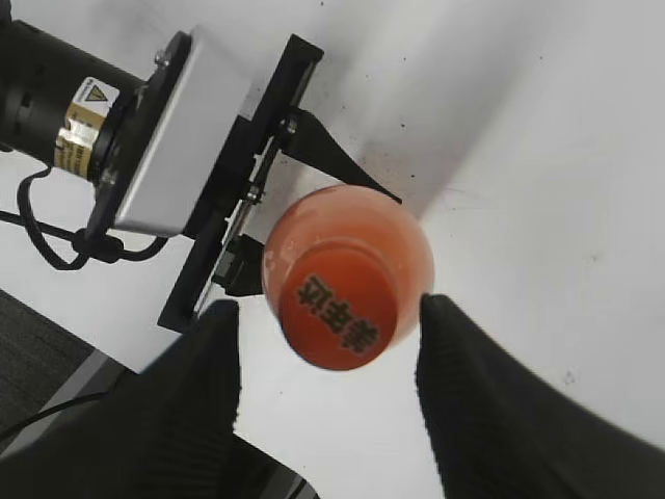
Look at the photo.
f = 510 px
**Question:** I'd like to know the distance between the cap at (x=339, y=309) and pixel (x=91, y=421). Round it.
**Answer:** approx. 6cm

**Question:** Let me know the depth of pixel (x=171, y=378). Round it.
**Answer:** approx. 8cm

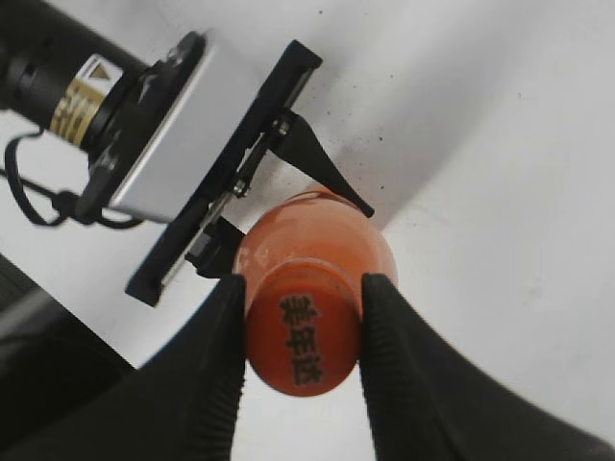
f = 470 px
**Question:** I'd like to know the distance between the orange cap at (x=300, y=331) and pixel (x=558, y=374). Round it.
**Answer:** approx. 32cm

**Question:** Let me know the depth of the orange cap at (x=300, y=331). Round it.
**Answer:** approx. 11cm

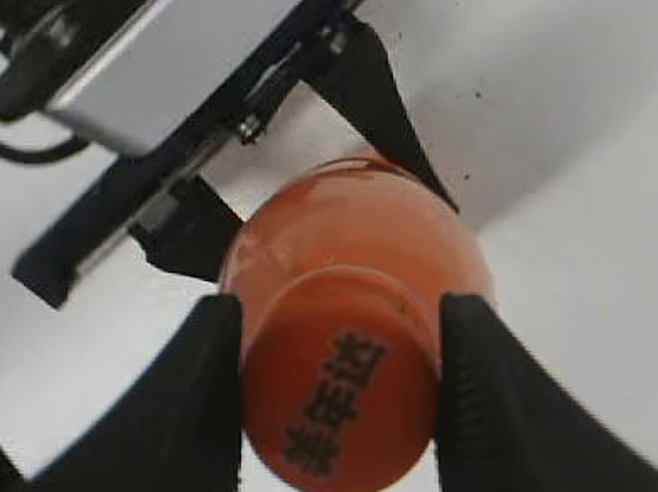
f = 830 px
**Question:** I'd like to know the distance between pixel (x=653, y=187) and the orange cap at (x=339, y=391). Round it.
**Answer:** approx. 28cm

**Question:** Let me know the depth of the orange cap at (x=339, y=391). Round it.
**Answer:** approx. 12cm

